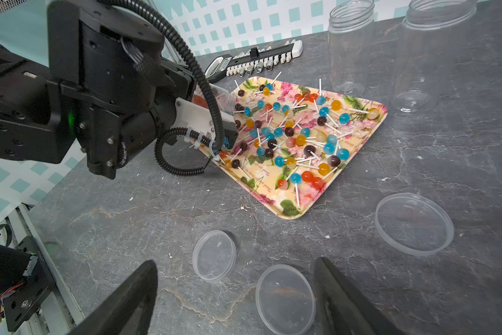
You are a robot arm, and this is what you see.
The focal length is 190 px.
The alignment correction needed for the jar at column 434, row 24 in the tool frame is 0.205 m to the right and 0.121 m up.
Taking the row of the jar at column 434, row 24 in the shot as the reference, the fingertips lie below it.
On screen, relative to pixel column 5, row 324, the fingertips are higher.
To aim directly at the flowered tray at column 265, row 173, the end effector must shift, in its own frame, down.
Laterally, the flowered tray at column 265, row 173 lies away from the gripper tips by 0.046 m to the right.
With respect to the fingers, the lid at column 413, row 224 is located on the right.
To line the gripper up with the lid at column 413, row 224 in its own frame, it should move 0.172 m to the right and 0.041 m down.
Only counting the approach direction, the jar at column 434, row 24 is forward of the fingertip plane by 0.175 m.
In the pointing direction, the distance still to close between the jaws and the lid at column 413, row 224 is 0.080 m.
